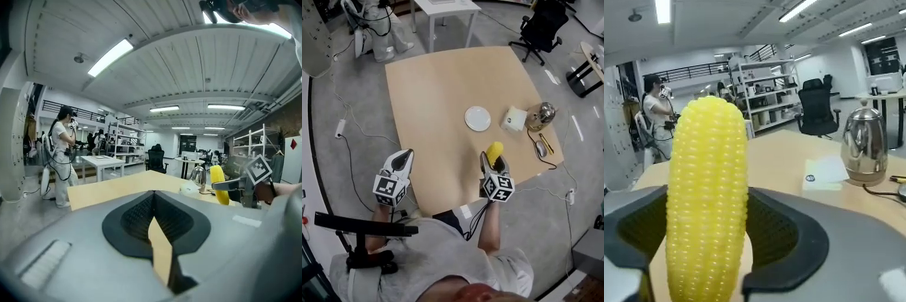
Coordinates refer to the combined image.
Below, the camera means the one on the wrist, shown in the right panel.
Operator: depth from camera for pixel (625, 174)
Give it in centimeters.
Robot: ~165.8cm
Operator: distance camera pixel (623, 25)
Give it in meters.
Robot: ~0.970m
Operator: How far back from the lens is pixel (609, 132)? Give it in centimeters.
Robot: ~132.0cm
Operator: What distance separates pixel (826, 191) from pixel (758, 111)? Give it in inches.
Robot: ~129.8in
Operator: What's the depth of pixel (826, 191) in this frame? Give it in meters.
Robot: ~0.323m
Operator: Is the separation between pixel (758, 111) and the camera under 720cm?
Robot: yes
